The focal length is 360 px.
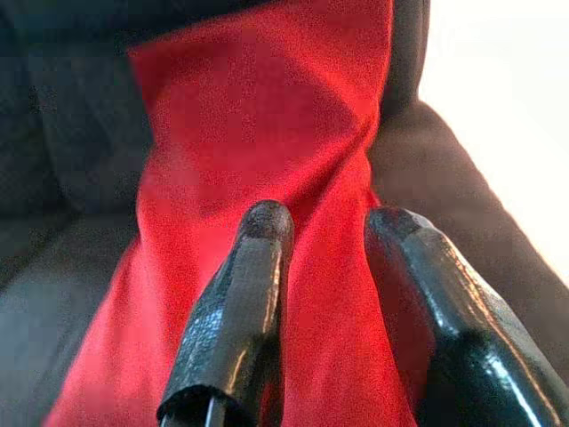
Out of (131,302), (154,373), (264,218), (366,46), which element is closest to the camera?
(264,218)

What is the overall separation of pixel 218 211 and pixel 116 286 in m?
0.14

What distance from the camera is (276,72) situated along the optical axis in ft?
1.45

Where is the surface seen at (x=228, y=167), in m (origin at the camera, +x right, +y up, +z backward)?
(-0.068, 0.050, -0.432)

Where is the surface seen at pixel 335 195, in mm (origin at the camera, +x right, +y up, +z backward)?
(48, 13, -342)

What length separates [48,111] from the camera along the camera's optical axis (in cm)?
63.4

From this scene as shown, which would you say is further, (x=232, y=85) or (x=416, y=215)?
(x=232, y=85)

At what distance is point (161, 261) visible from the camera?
0.37 meters

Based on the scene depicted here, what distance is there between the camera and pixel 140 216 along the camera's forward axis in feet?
1.49

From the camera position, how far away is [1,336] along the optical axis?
1.568 feet

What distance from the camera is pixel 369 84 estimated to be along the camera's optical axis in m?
0.44

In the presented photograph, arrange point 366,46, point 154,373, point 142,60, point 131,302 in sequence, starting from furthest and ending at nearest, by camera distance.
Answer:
point 142,60 → point 366,46 → point 131,302 → point 154,373

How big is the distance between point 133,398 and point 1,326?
33.6 cm

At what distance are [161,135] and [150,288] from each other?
250 mm

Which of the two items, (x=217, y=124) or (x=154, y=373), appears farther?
(x=217, y=124)

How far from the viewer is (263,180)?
1.290 ft

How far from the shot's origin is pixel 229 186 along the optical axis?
16.38 inches

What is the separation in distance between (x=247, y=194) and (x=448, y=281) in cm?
34.0

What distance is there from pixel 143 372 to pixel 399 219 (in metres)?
0.29

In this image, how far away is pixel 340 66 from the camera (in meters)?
0.44

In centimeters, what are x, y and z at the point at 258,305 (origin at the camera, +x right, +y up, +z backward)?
(-0.4, -1.6, -5.8)

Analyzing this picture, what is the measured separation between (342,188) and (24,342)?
0.45 meters

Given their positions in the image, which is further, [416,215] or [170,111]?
[170,111]
